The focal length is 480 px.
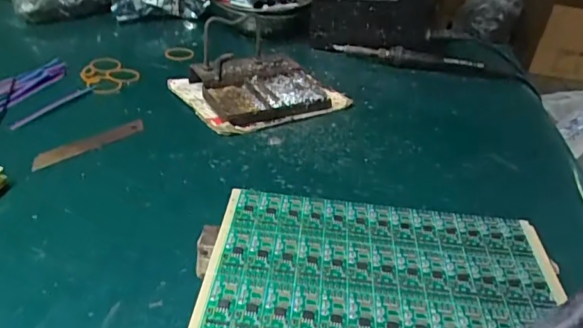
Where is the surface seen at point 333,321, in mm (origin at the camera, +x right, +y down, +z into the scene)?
(18, 66, 204)

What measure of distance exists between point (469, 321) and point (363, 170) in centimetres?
19.7

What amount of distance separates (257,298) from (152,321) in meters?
0.074

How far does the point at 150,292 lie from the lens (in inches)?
10.54

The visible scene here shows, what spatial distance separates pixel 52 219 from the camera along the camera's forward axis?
0.310 metres

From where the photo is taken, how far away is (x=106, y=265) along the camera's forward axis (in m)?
0.282

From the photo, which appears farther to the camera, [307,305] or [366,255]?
[366,255]

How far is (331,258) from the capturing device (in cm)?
23.5

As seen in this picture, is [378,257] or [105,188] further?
[105,188]

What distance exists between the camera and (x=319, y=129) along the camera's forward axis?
17.39 inches

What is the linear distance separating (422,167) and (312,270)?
214mm

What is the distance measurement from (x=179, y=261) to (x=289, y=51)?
1.270ft

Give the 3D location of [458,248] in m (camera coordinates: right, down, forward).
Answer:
(0.085, 0.043, 0.247)

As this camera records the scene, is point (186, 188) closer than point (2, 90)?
Yes

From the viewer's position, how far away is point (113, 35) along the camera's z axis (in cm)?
65.8

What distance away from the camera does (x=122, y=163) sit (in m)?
0.372

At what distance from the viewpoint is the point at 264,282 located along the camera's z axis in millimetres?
219

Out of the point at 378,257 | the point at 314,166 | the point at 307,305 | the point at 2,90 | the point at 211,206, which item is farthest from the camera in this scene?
the point at 2,90

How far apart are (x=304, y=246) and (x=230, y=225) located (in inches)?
1.56

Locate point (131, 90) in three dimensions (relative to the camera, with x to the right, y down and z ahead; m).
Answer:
(-0.158, -0.072, 0.475)

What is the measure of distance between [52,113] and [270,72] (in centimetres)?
20.9

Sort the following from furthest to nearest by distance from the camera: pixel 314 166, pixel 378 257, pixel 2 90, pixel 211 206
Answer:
pixel 2 90
pixel 314 166
pixel 211 206
pixel 378 257

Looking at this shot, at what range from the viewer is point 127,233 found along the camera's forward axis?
12.11 inches
